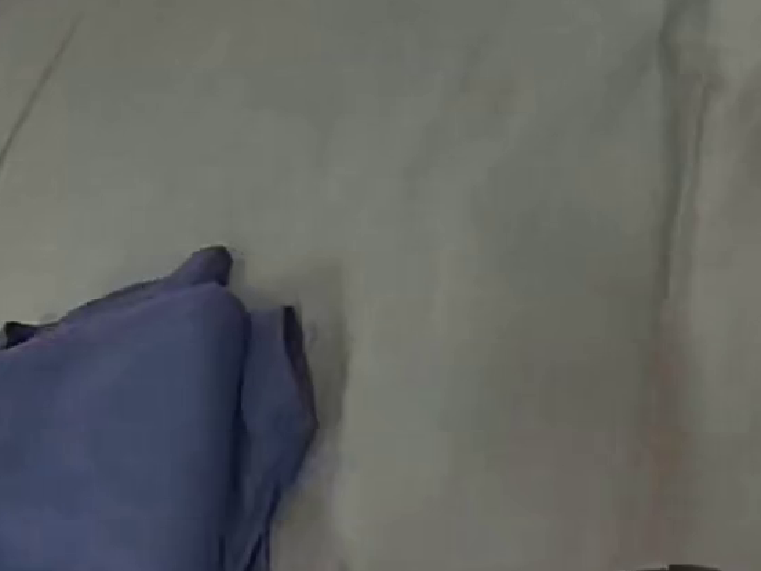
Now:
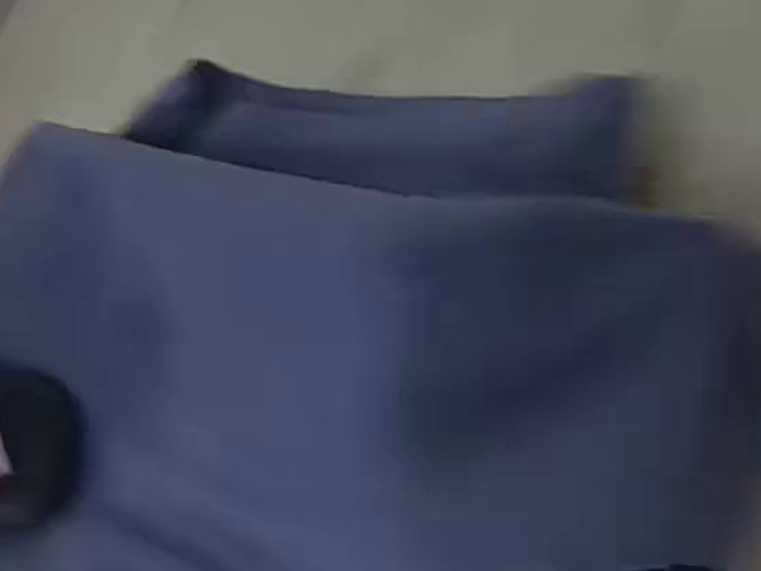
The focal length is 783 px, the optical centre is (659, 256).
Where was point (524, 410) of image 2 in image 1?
[48, 434]
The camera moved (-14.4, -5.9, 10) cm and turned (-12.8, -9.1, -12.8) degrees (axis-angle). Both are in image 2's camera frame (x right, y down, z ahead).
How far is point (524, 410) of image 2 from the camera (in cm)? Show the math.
Match in image 1: (48, 434)
Lens distortion: too large to triangulate
Depth by eye ≈ 13.2 cm
